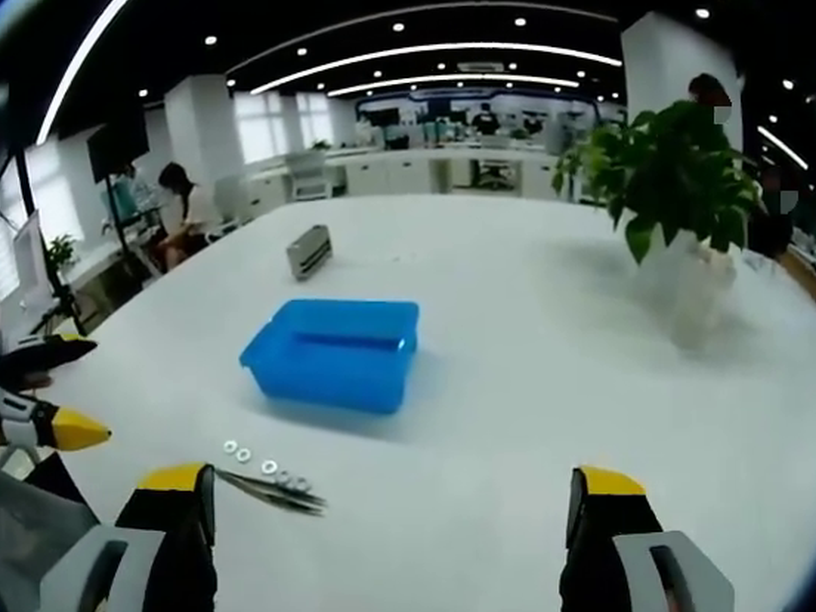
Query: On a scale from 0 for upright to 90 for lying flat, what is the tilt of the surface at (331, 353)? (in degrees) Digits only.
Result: 89
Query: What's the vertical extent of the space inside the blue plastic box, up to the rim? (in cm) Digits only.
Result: 5.0
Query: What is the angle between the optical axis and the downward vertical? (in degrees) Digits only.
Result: 58
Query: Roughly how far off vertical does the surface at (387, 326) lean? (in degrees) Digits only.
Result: 9
